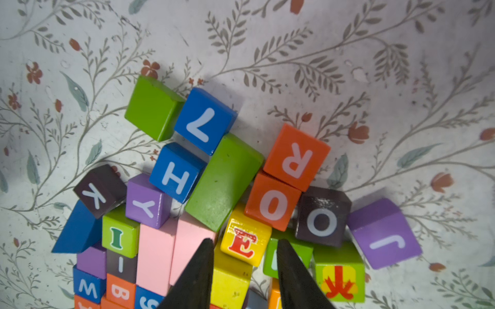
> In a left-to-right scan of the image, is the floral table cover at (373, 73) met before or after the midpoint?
After
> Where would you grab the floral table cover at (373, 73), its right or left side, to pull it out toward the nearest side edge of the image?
Right
